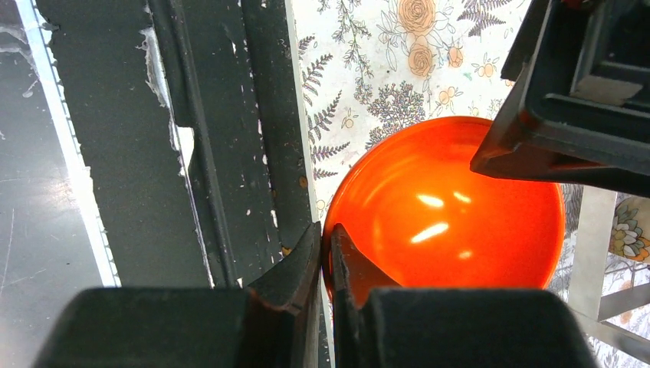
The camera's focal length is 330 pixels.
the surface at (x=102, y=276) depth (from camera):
23 cm
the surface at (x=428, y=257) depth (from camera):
16 cm
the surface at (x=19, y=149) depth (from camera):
20 cm
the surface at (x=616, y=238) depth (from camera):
34 cm
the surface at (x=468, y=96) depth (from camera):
32 cm
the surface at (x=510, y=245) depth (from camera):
16 cm
